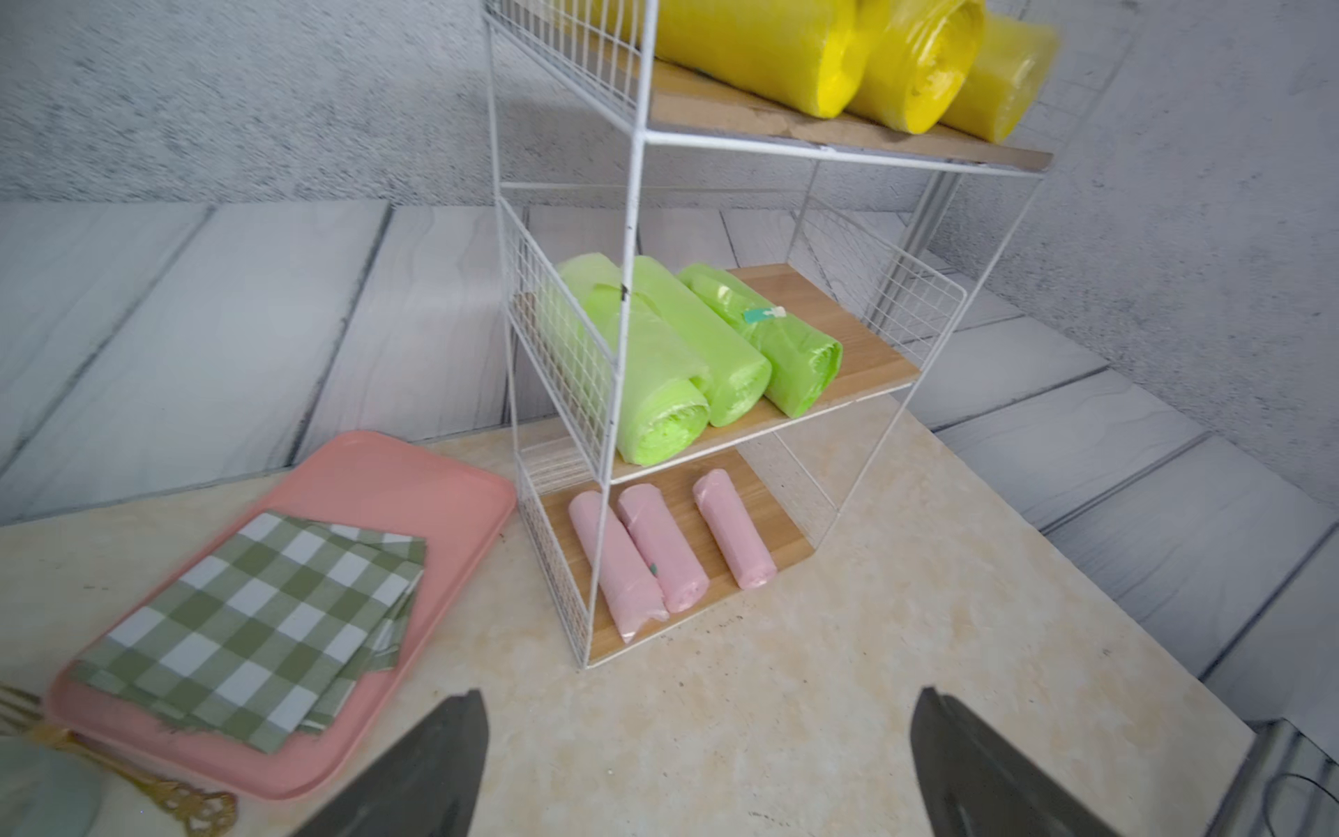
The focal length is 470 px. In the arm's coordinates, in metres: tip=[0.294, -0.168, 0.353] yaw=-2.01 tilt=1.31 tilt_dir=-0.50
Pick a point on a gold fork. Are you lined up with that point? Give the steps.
Gold fork: pixel (172, 796)
Going straight down, the gripper lands: below the picture
Offset right in the picture ≈ -0.278 m
Offset up in the picture ≈ 0.047 m
Picture right, in the arm's axes = (cos(yaw), sin(yaw)) = (cos(-2.01), sin(-2.01)) = (-0.425, -0.905)
Picture up, in the arm's axes = (-sin(yaw), cos(yaw)) = (0.905, -0.425)
Move = offset right × picture right + offset up × picture up = -0.278 × (-0.425, -0.905) + 0.047 × (0.905, -0.425) = (0.161, 0.232) m
Target = tip + move = (0.294, -0.168) + (0.161, 0.232) = (0.455, 0.064) m
Distance to move = √(0.161² + 0.232²) = 0.282 m
Lined up (within 0.02 m)? 0.282 ≥ 0.02, so no
